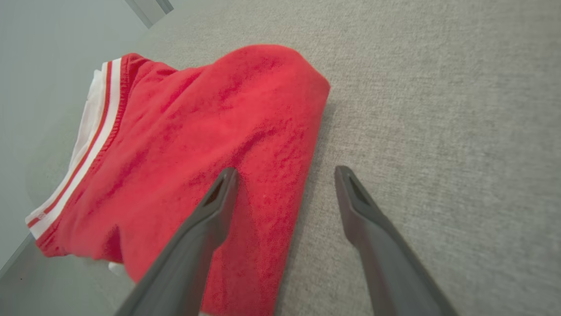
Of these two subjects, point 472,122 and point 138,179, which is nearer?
point 472,122

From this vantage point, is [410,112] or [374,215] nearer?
[374,215]

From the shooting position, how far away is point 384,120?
131 mm

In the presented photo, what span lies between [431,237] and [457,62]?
0.099 metres

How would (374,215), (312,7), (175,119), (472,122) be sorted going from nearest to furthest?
(374,215) < (472,122) < (175,119) < (312,7)

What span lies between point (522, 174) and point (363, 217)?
0.063m

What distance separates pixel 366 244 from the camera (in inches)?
3.02

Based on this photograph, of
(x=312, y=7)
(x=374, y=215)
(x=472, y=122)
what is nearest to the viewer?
(x=374, y=215)

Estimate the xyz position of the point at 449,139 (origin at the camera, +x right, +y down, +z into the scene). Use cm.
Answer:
(7.5, -0.8, 10.8)

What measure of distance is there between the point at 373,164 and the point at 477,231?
0.048 m

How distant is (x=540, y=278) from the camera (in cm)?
7.1

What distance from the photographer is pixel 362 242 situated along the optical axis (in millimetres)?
80

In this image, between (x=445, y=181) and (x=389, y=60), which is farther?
(x=389, y=60)

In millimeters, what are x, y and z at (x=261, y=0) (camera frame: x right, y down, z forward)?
(-22, -187, 282)

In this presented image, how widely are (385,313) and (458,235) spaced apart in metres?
0.046

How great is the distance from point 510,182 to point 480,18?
0.360 feet

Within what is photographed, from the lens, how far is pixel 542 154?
88 millimetres

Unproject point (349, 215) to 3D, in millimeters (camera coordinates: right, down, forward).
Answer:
(25, 21, 88)

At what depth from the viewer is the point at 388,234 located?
7.4cm

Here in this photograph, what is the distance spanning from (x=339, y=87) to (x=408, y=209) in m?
0.090

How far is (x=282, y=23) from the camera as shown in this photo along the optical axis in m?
0.228

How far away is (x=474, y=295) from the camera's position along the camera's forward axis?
0.252 feet

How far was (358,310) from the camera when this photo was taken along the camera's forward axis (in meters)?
0.090
